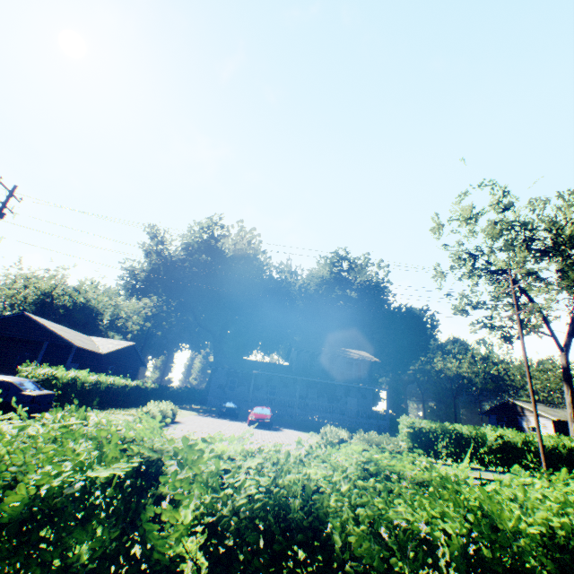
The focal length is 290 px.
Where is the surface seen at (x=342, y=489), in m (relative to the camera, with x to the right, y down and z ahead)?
(0.33, 1.23, 1.74)

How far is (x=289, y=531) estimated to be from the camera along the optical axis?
1.72 m

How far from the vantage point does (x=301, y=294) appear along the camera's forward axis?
212 feet

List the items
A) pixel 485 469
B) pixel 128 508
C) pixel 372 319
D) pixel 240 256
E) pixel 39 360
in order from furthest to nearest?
pixel 372 319, pixel 240 256, pixel 39 360, pixel 485 469, pixel 128 508

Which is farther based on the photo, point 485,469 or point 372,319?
point 372,319

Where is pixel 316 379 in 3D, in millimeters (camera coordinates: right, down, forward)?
(3215, 10239, 31656)

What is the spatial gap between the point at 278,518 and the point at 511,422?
51461 millimetres

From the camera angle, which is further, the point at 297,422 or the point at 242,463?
the point at 297,422

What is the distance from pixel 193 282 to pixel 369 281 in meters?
37.7

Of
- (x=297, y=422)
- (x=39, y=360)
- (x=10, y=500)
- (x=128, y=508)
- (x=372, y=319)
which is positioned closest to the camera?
(x=10, y=500)

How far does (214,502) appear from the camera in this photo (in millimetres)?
1562

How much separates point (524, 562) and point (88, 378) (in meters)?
26.0

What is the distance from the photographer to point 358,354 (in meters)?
39.6

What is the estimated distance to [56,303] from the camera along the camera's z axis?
54.8m

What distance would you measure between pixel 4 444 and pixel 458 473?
3.36 meters

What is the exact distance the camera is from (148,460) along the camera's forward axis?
6.99ft

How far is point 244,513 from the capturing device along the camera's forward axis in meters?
1.67

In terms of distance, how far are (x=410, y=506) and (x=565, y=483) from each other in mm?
2131

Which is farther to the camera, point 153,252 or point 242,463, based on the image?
point 153,252

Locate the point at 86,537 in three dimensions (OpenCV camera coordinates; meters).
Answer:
(-1.08, 1.35, 1.54)

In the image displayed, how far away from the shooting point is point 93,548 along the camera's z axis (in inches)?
62.8

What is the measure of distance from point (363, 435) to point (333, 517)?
1808 centimetres

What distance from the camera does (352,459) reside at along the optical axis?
2197 mm
